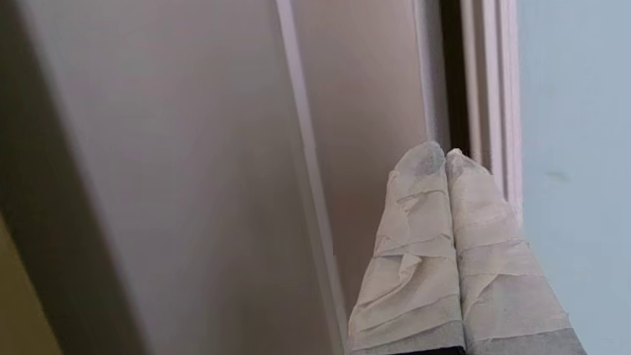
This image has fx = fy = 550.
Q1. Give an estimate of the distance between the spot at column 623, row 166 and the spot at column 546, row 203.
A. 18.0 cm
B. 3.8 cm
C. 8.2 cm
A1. B

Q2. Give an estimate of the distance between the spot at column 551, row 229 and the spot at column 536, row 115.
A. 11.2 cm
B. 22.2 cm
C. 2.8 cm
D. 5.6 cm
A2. D

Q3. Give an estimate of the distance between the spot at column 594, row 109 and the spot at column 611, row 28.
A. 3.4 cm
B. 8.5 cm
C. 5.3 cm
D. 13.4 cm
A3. A

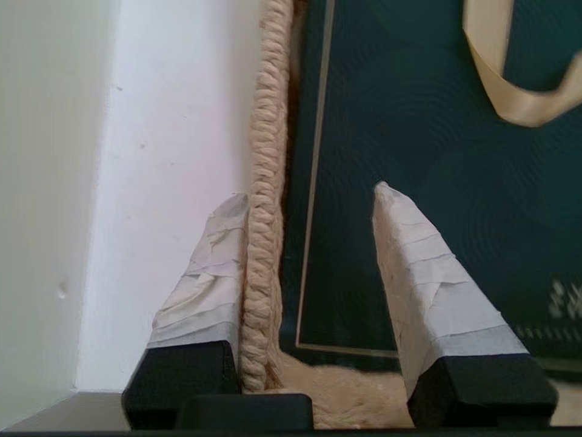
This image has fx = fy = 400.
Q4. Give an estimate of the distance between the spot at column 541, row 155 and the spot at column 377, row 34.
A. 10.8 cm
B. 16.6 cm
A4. A

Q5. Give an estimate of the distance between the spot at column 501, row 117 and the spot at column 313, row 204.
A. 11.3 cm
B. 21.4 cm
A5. A

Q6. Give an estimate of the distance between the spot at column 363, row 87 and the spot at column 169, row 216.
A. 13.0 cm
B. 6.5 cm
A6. A

